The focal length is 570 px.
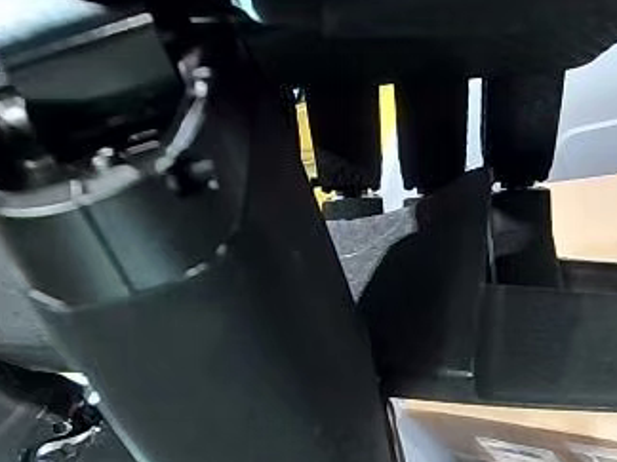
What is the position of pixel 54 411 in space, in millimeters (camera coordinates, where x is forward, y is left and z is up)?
(193, 82, -60)

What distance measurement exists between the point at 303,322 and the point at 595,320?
0.173 feet

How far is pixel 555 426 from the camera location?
36.4cm

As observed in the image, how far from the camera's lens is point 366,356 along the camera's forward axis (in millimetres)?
75

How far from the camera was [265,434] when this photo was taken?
0.223 ft

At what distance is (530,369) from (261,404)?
0.157 ft

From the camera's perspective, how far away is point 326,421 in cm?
7.0

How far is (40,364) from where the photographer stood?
0.607 feet

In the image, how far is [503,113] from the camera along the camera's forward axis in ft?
0.363

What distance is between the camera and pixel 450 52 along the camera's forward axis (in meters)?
0.068

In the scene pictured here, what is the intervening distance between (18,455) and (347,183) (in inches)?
5.74

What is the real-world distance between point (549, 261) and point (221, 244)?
0.076 meters

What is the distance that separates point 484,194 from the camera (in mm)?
102

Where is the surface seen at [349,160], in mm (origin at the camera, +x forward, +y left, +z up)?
(129, -9, 15)

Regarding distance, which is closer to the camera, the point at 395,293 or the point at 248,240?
the point at 248,240

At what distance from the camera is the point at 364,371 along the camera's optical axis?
74 mm

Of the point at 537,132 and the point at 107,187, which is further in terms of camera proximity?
the point at 537,132

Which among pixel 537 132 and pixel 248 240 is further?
pixel 537 132

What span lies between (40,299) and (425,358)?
5.6 centimetres

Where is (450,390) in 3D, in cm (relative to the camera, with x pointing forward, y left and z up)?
(8.8, -2.3, -2.6)

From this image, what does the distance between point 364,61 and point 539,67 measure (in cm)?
2.3
